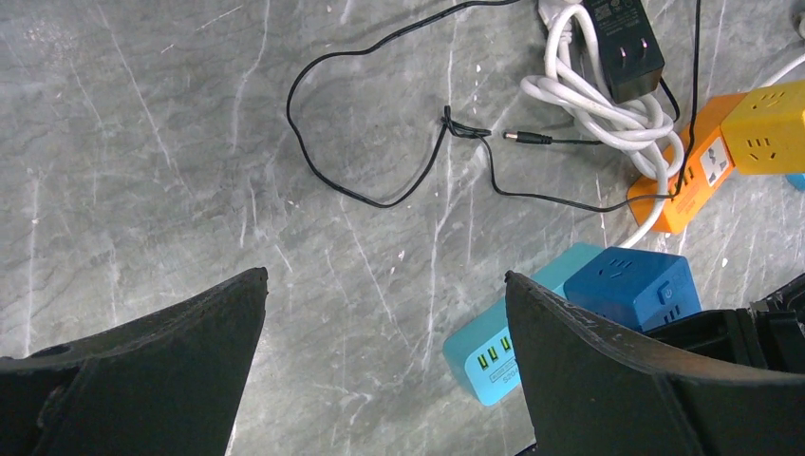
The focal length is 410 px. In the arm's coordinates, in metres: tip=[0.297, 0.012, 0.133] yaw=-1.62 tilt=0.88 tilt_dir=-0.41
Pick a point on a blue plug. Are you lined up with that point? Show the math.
Blue plug: at (632, 285)
Spot straight below the gripper: (316, 241)
Error right in the picture: about 0.197 m
Error up in the picture: about -0.027 m
Picture right, in the arm's axes = (cos(yaw), sin(yaw)) = (cos(-1.62), sin(-1.62)) = (-0.049, -0.999)
Picture up, in the arm's axes = (-sin(yaw), cos(yaw)) = (0.999, -0.049)
Move = error right * picture right + error up * picture up = 0.197 * (-0.049, -0.999) + (-0.027) * (0.999, -0.049) = (-0.037, -0.195) m
Target = tip + move = (0.297, 0.012) + (-0.037, -0.195) = (0.260, -0.183) m
Distance to move = sqrt((-0.037)^2 + (-0.195)^2) = 0.198 m
Lined up (within 0.02 m)? 0.198 >= 0.02, so no
